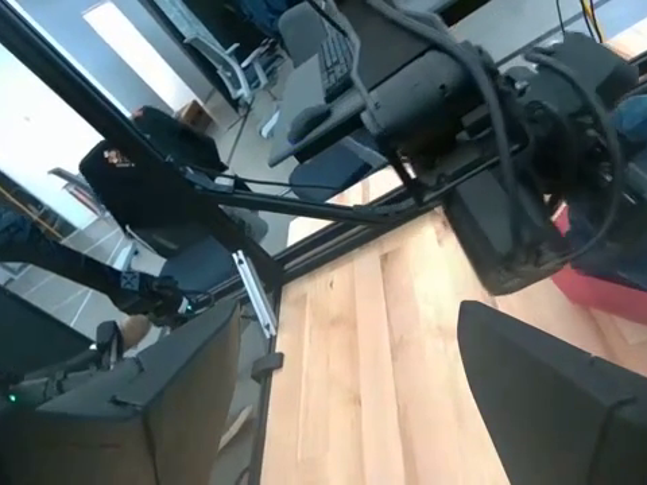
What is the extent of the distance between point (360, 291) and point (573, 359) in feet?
1.907

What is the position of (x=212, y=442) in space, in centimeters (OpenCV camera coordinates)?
(-2.1, 3.8, 8.3)

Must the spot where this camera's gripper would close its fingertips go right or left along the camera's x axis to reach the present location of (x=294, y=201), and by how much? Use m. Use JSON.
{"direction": "left", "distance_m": 0.053}

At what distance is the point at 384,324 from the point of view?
0.584m

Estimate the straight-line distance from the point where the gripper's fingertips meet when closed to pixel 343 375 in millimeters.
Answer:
483

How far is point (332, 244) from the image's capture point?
751 millimetres

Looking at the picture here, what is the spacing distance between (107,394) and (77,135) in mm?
5414

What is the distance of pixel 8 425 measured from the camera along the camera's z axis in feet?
0.111

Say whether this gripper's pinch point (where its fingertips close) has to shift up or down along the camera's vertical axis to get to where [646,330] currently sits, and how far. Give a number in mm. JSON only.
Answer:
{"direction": "down", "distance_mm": 59}

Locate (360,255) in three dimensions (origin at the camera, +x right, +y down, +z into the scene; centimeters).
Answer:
(5.9, 2.1, 71.0)

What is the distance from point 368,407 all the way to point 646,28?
2.188ft

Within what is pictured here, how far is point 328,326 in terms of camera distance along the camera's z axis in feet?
2.117

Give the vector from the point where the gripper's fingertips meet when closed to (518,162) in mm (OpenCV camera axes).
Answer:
(113, -69, 166)

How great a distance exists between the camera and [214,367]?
8.1cm

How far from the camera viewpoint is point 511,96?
267 mm

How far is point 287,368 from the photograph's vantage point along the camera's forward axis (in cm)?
63.8

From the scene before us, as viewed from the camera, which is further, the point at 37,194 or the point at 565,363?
the point at 37,194

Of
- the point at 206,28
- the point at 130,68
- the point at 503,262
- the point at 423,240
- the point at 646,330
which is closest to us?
the point at 503,262

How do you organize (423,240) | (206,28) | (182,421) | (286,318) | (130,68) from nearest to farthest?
1. (182,421)
2. (423,240)
3. (286,318)
4. (206,28)
5. (130,68)

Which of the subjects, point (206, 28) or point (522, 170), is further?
point (206, 28)

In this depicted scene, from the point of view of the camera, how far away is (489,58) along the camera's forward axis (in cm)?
27.0

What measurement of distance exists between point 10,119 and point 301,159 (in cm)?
474.9

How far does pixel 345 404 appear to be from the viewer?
1.754 ft

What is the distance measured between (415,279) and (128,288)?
507 millimetres

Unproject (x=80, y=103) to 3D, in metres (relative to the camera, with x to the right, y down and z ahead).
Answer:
(-0.326, -0.187, 0.575)

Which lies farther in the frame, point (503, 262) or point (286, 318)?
point (286, 318)

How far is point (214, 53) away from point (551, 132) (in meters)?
4.491
